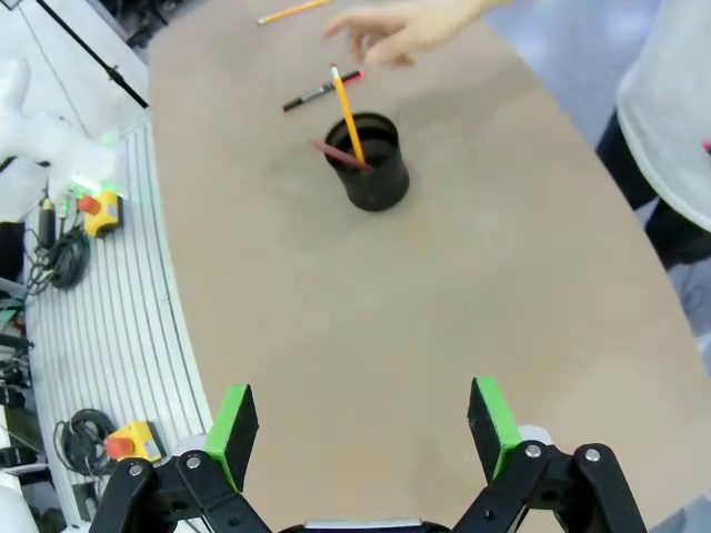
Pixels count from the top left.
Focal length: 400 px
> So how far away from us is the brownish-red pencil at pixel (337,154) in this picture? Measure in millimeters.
That's 418 mm.
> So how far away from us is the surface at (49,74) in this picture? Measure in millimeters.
That's 1073 mm.
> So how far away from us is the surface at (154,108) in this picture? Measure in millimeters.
That's 661 mm.
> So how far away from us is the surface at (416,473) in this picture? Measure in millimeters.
That's 411 mm.
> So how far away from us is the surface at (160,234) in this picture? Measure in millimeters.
That's 742 mm.
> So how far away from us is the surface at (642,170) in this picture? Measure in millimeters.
That's 537 mm.
